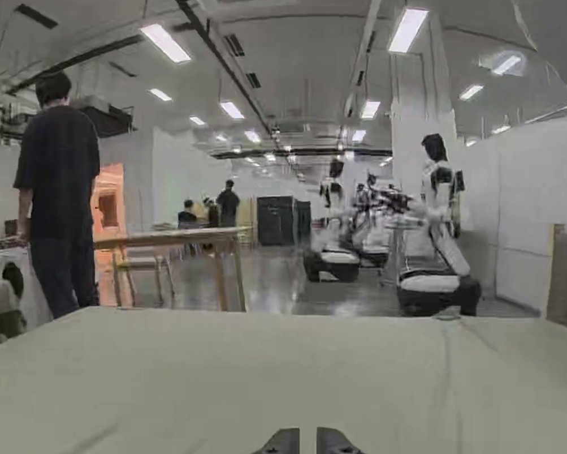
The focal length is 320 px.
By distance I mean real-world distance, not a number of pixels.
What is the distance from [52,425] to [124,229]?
734.5 centimetres

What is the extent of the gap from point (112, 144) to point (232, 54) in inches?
138.42

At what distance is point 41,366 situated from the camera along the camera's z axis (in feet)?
2.189

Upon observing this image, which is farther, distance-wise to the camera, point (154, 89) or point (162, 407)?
point (154, 89)

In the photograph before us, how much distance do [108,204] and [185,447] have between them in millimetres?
7839

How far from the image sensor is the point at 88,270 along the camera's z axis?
1.601m

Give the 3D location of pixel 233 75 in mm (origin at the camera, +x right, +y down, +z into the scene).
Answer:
(-984, -2962, 5836)

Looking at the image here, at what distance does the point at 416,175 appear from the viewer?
554.8 centimetres

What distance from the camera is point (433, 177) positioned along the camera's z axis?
7.654ft

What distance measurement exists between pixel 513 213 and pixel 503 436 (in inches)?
116.44

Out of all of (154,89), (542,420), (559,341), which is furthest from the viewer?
(154,89)

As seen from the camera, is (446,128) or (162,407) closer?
(162,407)

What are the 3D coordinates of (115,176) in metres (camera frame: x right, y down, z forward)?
(-3.939, -1.327, 6.995)

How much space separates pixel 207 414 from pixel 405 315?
230.4 centimetres

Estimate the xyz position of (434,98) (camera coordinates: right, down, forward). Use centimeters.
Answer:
(276.3, -256.3, 545.4)

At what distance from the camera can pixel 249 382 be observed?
62.1cm

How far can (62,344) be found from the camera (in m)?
0.839

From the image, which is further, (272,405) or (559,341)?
(559,341)

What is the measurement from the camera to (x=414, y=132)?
5584 mm

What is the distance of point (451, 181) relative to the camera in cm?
225.0

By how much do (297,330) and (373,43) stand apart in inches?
277.23

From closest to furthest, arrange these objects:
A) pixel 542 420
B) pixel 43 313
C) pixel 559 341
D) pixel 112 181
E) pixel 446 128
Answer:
pixel 542 420, pixel 559 341, pixel 43 313, pixel 446 128, pixel 112 181

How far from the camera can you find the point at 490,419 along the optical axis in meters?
0.410
